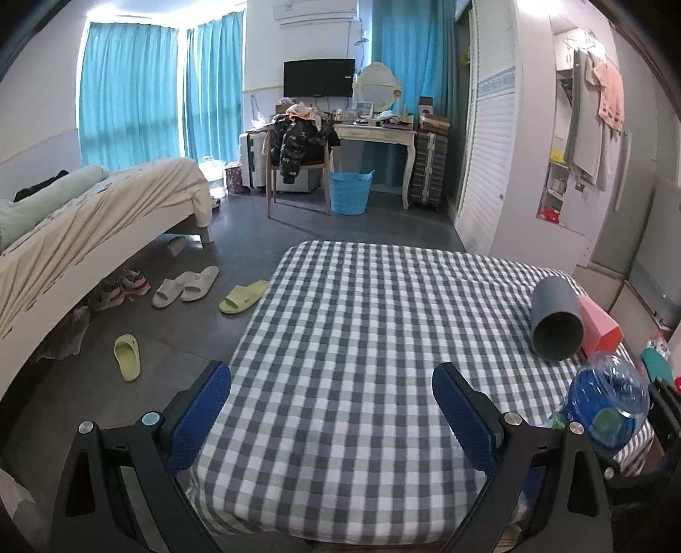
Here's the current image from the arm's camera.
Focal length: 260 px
(1) Report the depth value at the desk near 378,136. Answer in meters. Tell me briefly.
Solution: The camera is 1.9m from the desk near 378,136.
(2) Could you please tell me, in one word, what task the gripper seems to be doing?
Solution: Grasping
(3) depth from camera for pixel 283,78
Answer in meters. Tell me briefly.
Solution: Its depth is about 2.0m.
(4) Distance between the checked tablecloth near 361,340 and pixel 182,245 please
Answer in meters. Tell me briefly.
Solution: Just about 1.7m.
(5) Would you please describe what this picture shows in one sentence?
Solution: A gripper with blue pads reaches over a table with a grey and white checked cloth, where a grey cylinder, a pink object and a clear and blue container sit to the right, in a bedroom with a bed, slippers on the floor, a desk and teal curtains.
